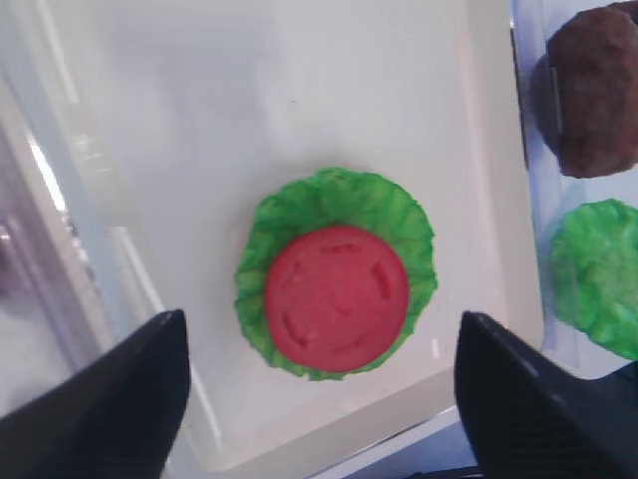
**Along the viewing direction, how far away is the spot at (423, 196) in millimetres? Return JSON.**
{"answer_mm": 304}

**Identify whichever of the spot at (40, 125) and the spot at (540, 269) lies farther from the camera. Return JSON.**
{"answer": "spot at (540, 269)"}

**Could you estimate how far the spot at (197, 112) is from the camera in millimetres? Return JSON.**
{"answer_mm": 246}

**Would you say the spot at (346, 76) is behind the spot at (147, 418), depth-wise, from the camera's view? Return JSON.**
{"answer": true}

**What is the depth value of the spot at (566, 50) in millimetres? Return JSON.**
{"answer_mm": 273}

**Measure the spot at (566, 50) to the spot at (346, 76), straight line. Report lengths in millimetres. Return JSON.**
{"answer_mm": 123}

